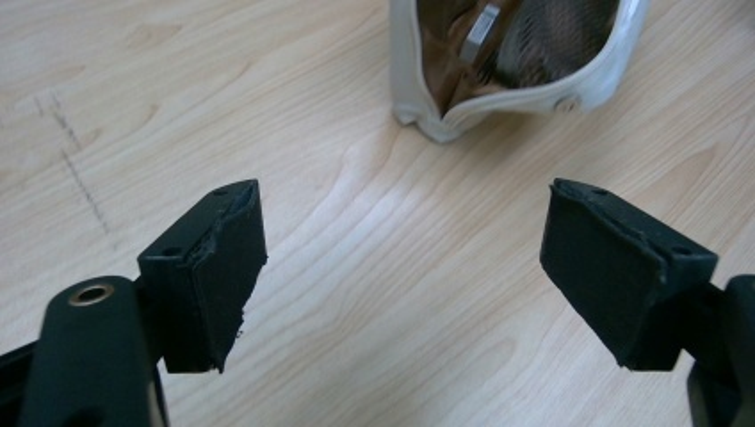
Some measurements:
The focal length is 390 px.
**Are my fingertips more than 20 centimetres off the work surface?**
no

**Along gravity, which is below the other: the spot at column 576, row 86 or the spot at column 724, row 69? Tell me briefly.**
The spot at column 724, row 69 is lower.

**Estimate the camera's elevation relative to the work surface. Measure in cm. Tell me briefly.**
The camera is at 17.5 centimetres.

